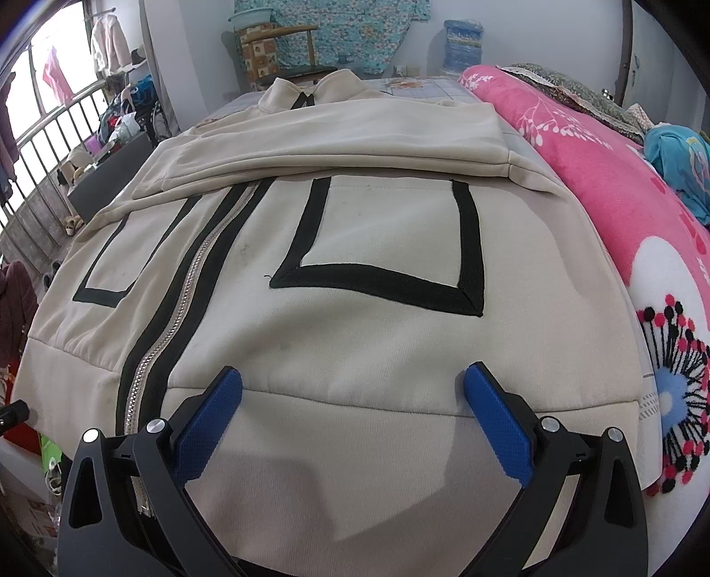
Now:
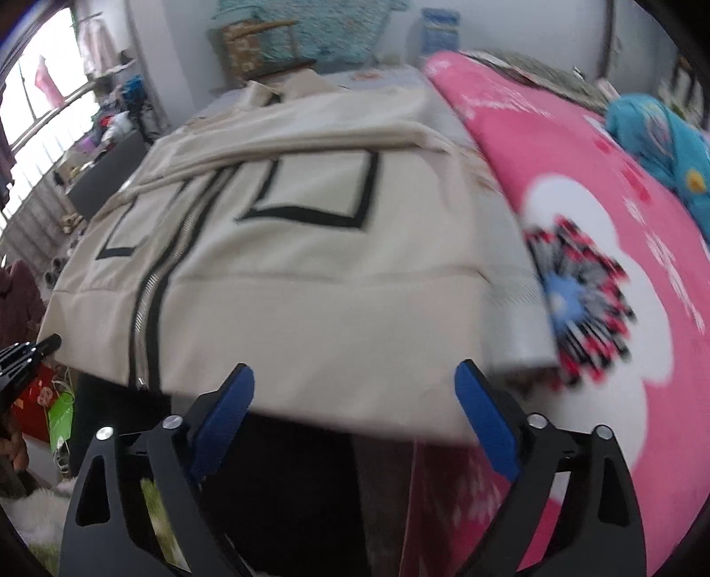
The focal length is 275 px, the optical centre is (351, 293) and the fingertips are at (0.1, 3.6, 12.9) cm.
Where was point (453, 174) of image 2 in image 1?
[573, 229]
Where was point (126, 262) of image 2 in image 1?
[108, 316]
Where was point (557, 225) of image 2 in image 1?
[667, 305]
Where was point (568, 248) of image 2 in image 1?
[677, 336]
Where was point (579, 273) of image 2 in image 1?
[688, 370]
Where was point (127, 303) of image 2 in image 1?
[108, 392]
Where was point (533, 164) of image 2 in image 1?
[631, 218]
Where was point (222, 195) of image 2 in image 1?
[244, 224]
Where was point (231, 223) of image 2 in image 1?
[263, 283]
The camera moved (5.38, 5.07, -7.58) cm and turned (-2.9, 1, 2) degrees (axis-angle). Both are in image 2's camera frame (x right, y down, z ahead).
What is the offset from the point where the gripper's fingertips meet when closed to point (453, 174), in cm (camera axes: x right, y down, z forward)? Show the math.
Same point in image 1: (573, 229)
Lens distortion: too large to triangulate
Estimated depth: about 21.0 cm
Right of the camera: about 8.9 cm
Down from the camera: about -10.4 cm
Offset = (right, down, depth) - fingertips = (8.9, -10.4, 21.0) - (0.1, 3.6, 12.9) = (8.8, -14.0, 8.1) cm
Would closing now pinch that exact spot? no
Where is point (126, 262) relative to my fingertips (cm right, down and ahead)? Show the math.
Same point in image 1: (108, 316)
Lens distortion: too large to triangulate
Estimated depth: about 20.9 cm
Right of the camera: about -23.0 cm
Down from the camera: about -3.2 cm
Offset = (right, down, depth) - fingertips = (-23.0, -3.2, 20.9) - (0.1, 3.6, 12.9) = (-23.1, -6.8, 8.0) cm
Would closing now pinch that exact spot? no
